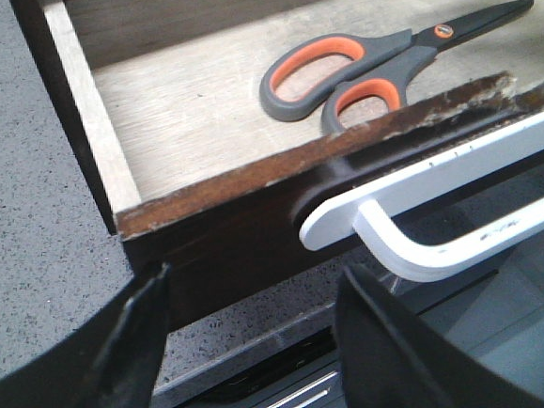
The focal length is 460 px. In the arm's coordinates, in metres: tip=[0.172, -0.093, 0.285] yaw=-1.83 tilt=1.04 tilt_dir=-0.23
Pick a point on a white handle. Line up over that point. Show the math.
White handle: at (423, 211)
Going straight down, the gripper lands at: (254, 375)
Error right in the picture ~ 0.069 m
Error up in the picture ~ 0.057 m
Picture right, in the arm's axes = (cos(yaw), sin(yaw)) = (cos(-1.83), sin(-1.83)) = (-0.256, -0.967)
Picture up, in the arm's axes = (-sin(yaw), cos(yaw)) = (0.967, -0.256)
Move = error right * picture right + error up * picture up = 0.069 * (-0.256, -0.967) + 0.057 * (0.967, -0.256) = (0.037, -0.081) m
New position = tip + move = (0.172, -0.093) + (0.037, -0.081) = (0.209, -0.174) m
Distance to move = sqrt(0.037**2 + (-0.081)**2) = 0.089 m
Lined up already (within 0.02 m)? 0.089 >= 0.02, so no
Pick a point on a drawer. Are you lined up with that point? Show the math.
Drawer: at (236, 211)
Going straight down, the gripper lands at: (254, 375)
Error right in the picture ~ -0.005 m
Error up in the picture ~ 0.026 m
Picture right, in the arm's axes = (cos(yaw), sin(yaw)) = (cos(-1.83), sin(-1.83)) = (-0.256, -0.967)
Picture up, in the arm's axes = (-sin(yaw), cos(yaw)) = (0.967, -0.256)
Move = error right * picture right + error up * picture up = -0.005 * (-0.256, -0.967) + 0.026 * (0.967, -0.256) = (0.026, -0.002) m
New position = tip + move = (0.172, -0.093) + (0.026, -0.002) = (0.198, -0.095) m
Distance to move = sqrt(0.026**2 + (-0.002)**2) = 0.026 m
Lined up (within 0.02 m)? 0.026 >= 0.02, so no
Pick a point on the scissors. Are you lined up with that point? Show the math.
Scissors: at (376, 64)
Going straight down, the gripper lands at: (254, 375)
Error right in the picture ~ 0.069 m
Error up in the picture ~ 0.166 m
Picture right, in the arm's axes = (cos(yaw), sin(yaw)) = (cos(-1.83), sin(-1.83)) = (-0.256, -0.967)
Picture up, in the arm's axes = (-sin(yaw), cos(yaw)) = (0.967, -0.256)
Move = error right * picture right + error up * picture up = 0.069 * (-0.256, -0.967) + 0.166 * (0.967, -0.256) = (0.143, -0.109) m
New position = tip + move = (0.172, -0.093) + (0.143, -0.109) = (0.315, -0.202) m
Distance to move = sqrt(0.143**2 + (-0.109)**2) = 0.180 m
Lined up (within 0.02 m)? 0.180 >= 0.02, so no
